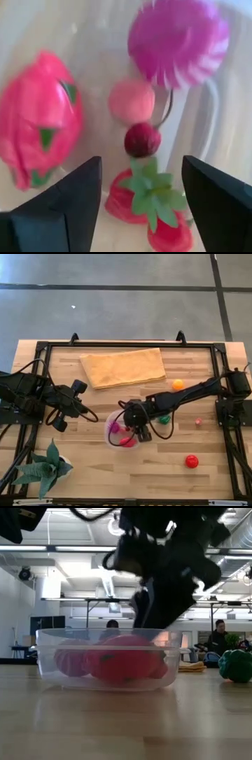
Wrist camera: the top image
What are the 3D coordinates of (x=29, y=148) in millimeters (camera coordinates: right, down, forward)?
(-51, 12, 118)

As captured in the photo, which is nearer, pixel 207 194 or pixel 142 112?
pixel 207 194

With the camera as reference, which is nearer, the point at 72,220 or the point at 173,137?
the point at 72,220

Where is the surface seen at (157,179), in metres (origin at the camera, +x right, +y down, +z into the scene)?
(0.018, 0.032, 0.135)

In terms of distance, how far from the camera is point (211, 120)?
0.555ft

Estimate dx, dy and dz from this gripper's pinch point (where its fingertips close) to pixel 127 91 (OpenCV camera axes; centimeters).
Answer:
(-0.7, -4.2, 4.4)

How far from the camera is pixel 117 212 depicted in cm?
14.6

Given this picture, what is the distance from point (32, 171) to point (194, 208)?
0.08 metres

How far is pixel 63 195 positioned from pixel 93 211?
2.4cm

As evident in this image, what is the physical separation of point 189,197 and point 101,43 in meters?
0.14

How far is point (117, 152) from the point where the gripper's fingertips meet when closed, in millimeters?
59

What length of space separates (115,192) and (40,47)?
0.418ft

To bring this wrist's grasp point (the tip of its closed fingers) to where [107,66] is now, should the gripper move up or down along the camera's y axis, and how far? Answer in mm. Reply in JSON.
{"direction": "up", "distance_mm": 66}

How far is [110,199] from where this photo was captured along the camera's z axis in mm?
150

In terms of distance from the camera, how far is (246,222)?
61mm

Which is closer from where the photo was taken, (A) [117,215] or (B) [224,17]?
(A) [117,215]

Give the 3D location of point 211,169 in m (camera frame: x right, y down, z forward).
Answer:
(0.033, 0.017, 0.089)

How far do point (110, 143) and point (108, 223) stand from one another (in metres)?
0.06

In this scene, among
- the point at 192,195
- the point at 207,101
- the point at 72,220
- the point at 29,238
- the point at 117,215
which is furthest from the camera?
the point at 207,101

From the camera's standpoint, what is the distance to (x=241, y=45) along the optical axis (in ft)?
0.59

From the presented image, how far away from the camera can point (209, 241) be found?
0.08 metres

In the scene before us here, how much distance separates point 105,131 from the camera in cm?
16.9

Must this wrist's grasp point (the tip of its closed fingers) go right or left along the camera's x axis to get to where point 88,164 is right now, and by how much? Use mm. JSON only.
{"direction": "left", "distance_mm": 24}

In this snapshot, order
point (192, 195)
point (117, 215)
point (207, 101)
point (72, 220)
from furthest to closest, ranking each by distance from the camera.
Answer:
point (207, 101) → point (117, 215) → point (192, 195) → point (72, 220)

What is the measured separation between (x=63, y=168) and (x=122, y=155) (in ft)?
0.14

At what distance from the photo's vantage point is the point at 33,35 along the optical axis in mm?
183

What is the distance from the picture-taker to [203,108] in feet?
0.56
